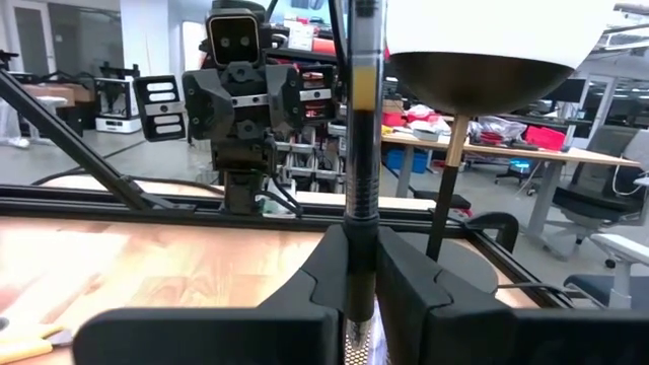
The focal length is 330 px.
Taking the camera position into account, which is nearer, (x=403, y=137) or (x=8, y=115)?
(x=403, y=137)

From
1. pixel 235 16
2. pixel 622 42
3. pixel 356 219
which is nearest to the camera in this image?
pixel 356 219

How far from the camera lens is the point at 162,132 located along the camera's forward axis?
298 millimetres

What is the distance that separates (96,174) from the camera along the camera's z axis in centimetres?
43.3

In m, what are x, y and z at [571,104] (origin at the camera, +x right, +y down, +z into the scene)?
(2.785, -0.893, 3.661)

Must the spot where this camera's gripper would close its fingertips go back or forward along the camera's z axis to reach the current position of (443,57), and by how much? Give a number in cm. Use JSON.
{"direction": "forward", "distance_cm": 16.4}

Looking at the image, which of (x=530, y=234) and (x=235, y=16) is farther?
(x=530, y=234)

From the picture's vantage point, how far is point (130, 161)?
3.40m

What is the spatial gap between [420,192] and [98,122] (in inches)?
181.61

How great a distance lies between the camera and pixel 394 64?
33.0cm

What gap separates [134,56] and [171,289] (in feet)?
18.06

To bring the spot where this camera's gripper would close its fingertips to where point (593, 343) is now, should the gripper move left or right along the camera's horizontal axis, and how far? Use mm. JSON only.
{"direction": "right", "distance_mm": 18}

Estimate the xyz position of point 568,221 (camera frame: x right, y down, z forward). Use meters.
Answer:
(2.045, 0.322, 2.724)

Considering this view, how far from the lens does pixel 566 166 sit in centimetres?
278.1

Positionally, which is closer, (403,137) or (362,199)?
(362,199)

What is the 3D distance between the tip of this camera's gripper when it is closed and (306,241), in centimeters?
35.7

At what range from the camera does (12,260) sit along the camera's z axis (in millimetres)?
349

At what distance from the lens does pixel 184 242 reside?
0.42 metres

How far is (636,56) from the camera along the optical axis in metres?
4.23

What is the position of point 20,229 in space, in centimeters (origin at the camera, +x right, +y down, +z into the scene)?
(-38.8, 5.9, 40.8)

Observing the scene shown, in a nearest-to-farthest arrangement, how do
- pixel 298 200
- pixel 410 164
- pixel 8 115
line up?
1. pixel 298 200
2. pixel 410 164
3. pixel 8 115

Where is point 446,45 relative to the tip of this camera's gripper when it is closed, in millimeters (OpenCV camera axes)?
(89, -133, 158)

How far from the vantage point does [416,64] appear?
11.81 inches

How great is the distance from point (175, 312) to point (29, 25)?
6.24m

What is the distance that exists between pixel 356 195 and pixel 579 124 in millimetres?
4576

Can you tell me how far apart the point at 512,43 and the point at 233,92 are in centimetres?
24.4

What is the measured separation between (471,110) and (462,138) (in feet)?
0.14
